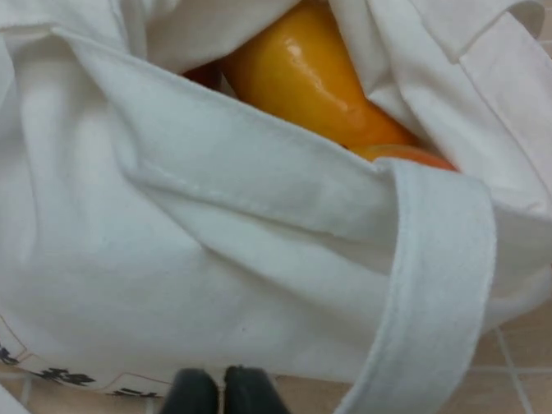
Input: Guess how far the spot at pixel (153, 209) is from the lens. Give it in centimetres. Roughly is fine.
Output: 18 centimeters
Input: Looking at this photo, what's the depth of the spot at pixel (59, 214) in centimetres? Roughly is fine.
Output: 19 centimeters
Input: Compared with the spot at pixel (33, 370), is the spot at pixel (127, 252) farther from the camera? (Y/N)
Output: N
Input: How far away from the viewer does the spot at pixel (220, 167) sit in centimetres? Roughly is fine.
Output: 17 centimeters
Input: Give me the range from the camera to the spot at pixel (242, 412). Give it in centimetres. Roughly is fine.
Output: 10 centimeters
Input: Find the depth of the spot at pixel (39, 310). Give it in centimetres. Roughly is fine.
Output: 20 centimeters
